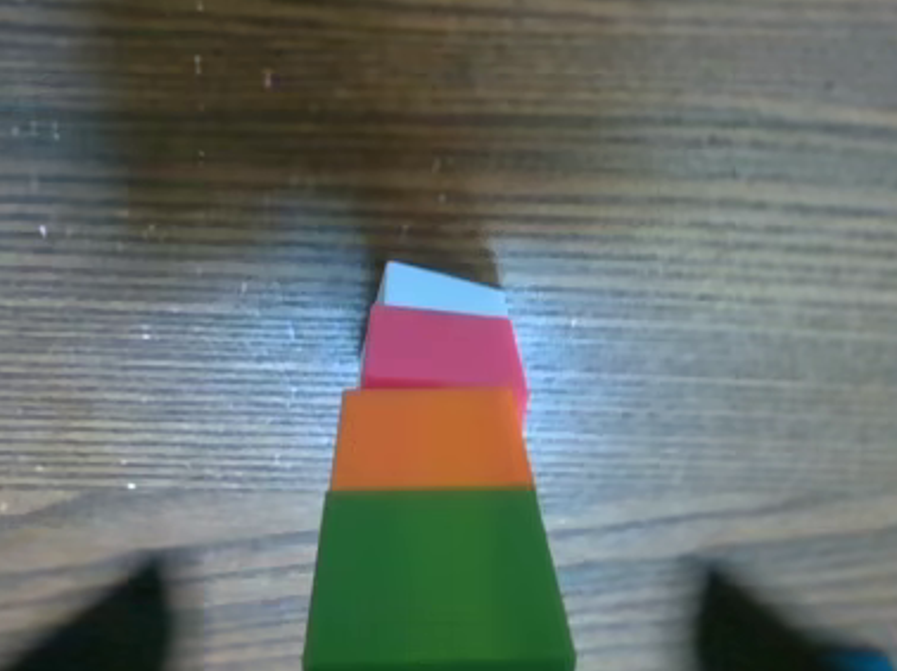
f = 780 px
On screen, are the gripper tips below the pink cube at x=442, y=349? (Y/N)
Y
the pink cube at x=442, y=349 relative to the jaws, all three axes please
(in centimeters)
0.1cm to the right; 1.4cm up; 4.2cm forward
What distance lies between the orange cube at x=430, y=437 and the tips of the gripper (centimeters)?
About 2.0cm
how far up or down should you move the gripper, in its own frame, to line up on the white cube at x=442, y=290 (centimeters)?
0.9cm up
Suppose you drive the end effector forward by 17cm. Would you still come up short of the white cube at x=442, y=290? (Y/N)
N
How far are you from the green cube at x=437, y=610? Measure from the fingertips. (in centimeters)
About 2.2cm
